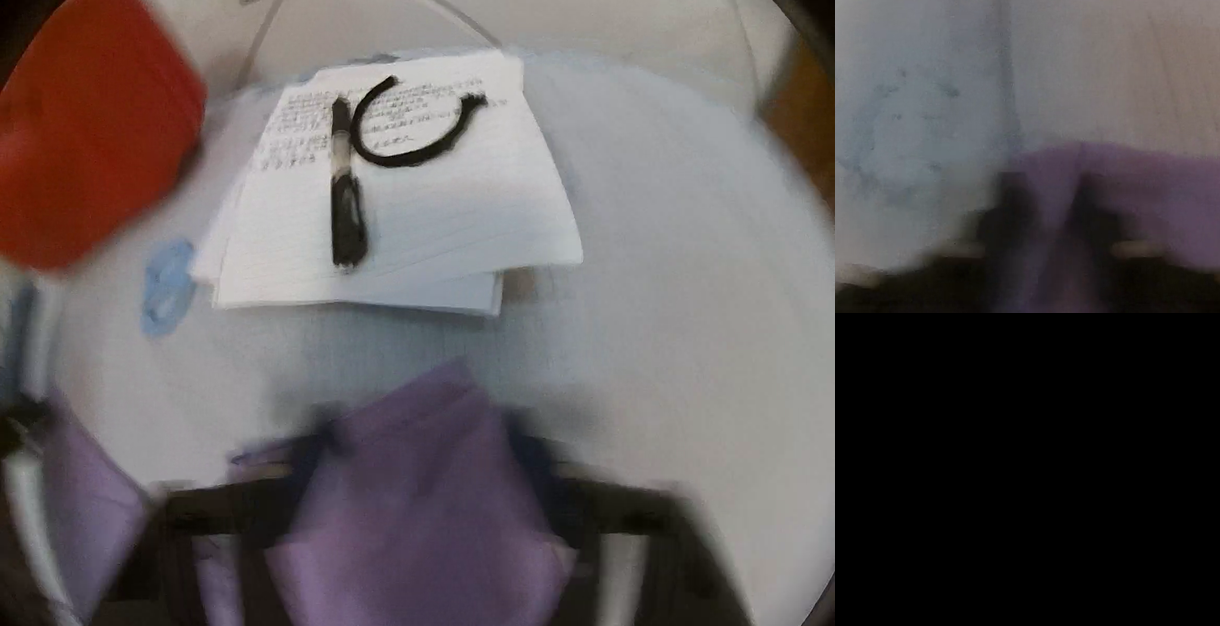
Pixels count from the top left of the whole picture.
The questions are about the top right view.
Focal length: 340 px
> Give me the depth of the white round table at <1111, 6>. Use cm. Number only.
14.0
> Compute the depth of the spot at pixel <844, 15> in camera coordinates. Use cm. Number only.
14.7
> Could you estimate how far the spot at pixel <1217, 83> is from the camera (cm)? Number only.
13.4
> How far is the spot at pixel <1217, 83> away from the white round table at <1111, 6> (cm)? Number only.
6.0
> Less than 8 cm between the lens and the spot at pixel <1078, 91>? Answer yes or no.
no
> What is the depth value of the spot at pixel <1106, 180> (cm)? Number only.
13.3
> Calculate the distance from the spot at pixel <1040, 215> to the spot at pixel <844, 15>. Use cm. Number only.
13.6
